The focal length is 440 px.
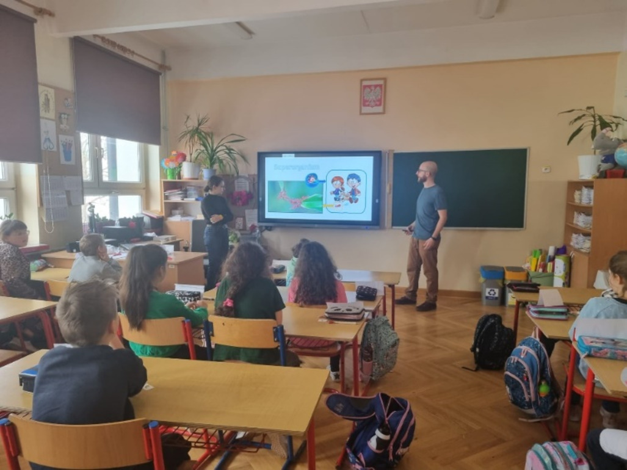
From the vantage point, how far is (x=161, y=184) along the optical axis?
602cm

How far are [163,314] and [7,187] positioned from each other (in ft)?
10.1

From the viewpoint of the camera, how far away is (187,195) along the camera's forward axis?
6.05 metres

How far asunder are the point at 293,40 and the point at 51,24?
270 centimetres

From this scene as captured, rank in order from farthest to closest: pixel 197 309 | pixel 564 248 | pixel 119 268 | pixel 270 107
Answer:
pixel 270 107
pixel 564 248
pixel 119 268
pixel 197 309

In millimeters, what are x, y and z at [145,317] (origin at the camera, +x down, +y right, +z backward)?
(399, -809, -2127)

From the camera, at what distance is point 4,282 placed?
3.30 metres

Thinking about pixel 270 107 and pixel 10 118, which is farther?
pixel 270 107

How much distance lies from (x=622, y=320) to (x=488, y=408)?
1085 millimetres

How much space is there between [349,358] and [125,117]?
3.96 metres

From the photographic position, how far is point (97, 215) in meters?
4.96

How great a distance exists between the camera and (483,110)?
5207mm

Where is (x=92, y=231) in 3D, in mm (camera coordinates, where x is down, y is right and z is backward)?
(-36, -2394, -4781)

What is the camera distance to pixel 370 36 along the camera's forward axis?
17.7 feet

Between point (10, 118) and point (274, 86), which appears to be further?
point (274, 86)

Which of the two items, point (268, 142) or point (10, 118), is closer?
point (10, 118)

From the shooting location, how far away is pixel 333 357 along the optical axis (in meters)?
3.03

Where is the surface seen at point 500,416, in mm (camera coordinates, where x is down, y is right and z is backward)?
(1079, 1113, -2621)

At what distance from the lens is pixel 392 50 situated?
17.5 feet

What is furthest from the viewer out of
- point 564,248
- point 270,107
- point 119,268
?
point 270,107

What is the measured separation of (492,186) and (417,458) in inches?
150

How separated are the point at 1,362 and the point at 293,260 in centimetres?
188

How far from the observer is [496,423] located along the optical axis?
2.54 metres
